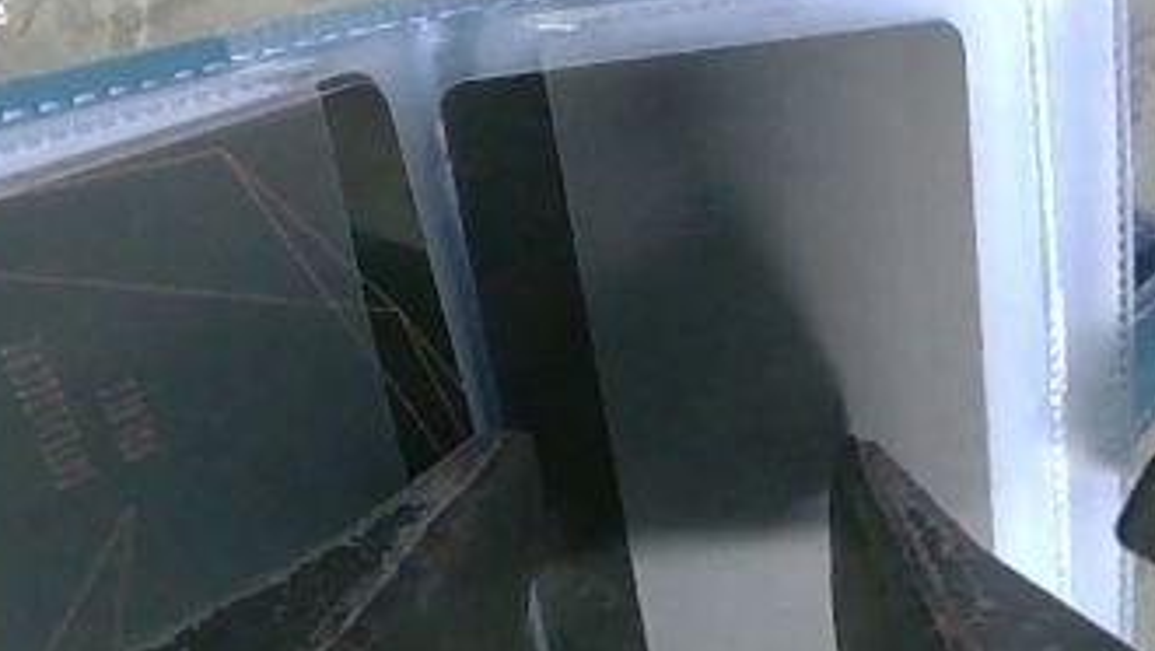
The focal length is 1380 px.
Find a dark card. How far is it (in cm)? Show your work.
Location: (722, 243)
Opposite edges: (510, 422), (979, 364)
Span in the image = √((979 - 510)² + (422 - 364)²) = 473 px
Physical span ≈ 5.2 cm
Distance from the camera = focal length · physical span / span in the image = 1380 · 5.2 / 473 = 15.2 cm
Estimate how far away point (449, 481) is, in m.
0.128
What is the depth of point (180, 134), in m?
0.122
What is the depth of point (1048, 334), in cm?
15.1
